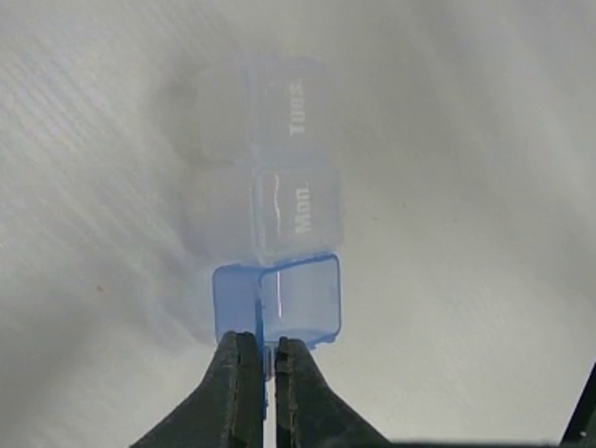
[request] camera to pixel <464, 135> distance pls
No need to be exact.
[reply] ~29 centimetres
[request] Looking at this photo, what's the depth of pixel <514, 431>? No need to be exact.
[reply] ~31 centimetres
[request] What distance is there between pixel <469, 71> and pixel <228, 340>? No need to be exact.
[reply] ~20 centimetres
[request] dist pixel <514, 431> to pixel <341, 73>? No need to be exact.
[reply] ~20 centimetres
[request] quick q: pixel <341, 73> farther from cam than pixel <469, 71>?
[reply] nope
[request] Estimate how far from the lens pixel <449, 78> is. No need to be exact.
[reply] ~28 centimetres
